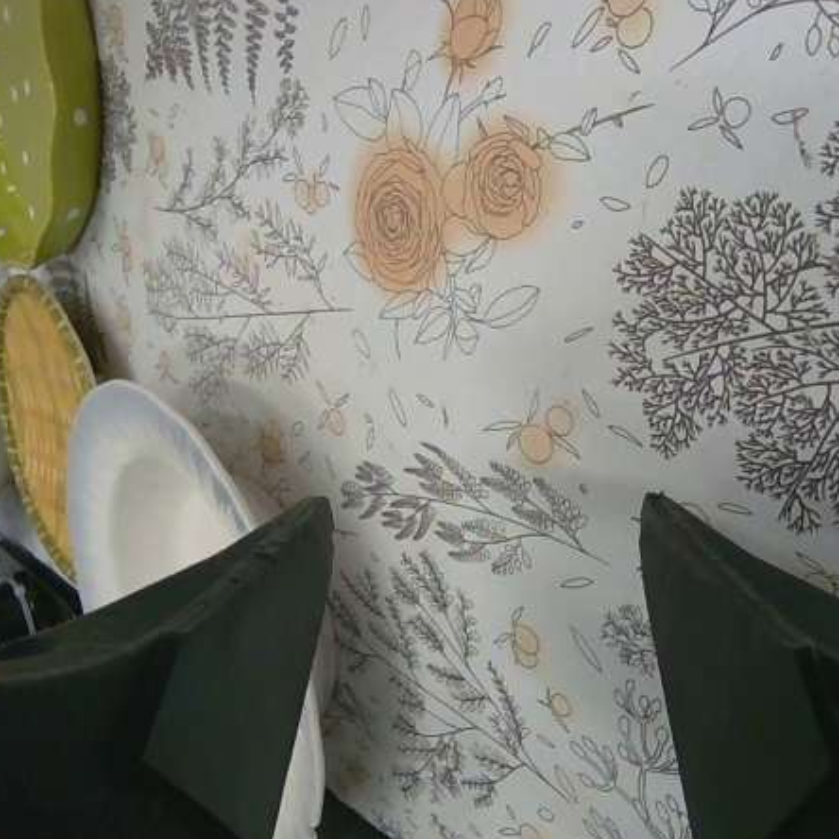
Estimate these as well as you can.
The green plate at (10,48): how far in front of the fingers, along the direction the hand points? Report lengths in centimetres. No need to be exact.
Answer: 30
How far ahead, along the approach direction, is the woven bamboo plate at (40,361) from the gripper fingers? Report lengths in centimetres. No need to be exact.
Answer: 22
How far do I shift left or right to line up with the deep white plate at (157,503)? Report lengths in centimetres. No need to be exact. Positive means right.
Answer: -15
Please report the left/right offset of the woven bamboo plate at (40,361) from the gripper. Report lengths in centimetres. No need to be exact. Positive means right.
Answer: -26
How much lateral travel brings the tool tip in line with the green plate at (10,48)? Report lengths in centimetres. No need to be exact. Positive means right.
Answer: -24
Approach-axis distance from fingertips to the deep white plate at (157,503), please. Report lengths in centimetres. No need to be exact.
Answer: 10
